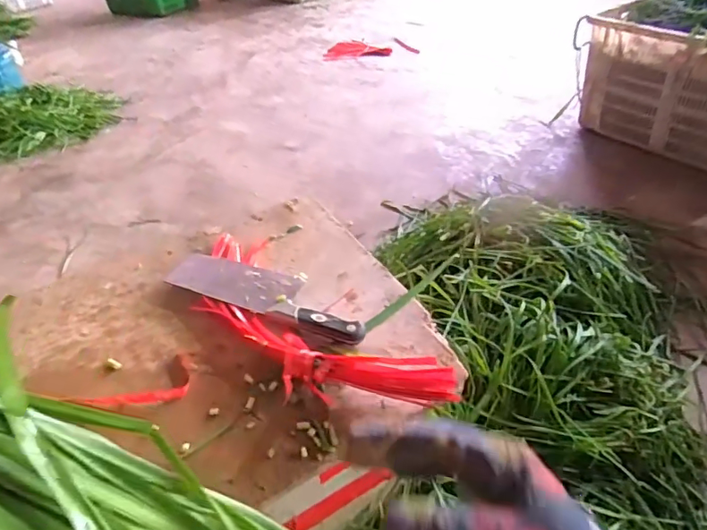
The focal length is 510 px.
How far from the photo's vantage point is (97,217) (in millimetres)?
1451

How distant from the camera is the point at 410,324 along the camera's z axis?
0.609 m

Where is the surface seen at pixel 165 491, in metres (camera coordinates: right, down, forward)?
(-0.095, 0.114, 0.255)

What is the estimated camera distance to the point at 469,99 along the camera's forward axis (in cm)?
205.4

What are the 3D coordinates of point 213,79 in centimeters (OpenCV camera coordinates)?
(-65.9, -87.4, 238.7)

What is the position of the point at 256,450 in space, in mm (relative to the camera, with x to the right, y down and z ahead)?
(-94, 179, 489)

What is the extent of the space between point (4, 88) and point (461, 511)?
250.7 centimetres

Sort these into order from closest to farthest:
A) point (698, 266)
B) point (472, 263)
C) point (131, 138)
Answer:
point (472, 263) → point (698, 266) → point (131, 138)

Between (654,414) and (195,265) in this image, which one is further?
(654,414)

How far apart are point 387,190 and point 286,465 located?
1155 millimetres

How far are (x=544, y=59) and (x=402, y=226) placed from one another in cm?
103.0

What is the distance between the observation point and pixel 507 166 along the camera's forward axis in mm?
1639

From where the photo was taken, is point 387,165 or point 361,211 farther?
point 387,165

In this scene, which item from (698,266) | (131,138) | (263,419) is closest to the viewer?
(263,419)

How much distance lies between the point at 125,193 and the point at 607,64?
1.559 m

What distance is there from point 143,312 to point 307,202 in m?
0.305

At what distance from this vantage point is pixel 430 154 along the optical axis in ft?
5.637

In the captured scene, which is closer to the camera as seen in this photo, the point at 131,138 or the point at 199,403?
the point at 199,403

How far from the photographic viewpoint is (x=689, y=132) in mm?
1471

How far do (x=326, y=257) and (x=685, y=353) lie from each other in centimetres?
78.9

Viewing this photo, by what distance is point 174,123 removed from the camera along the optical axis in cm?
201.0

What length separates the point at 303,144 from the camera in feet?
5.964

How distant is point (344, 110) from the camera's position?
2.035 m
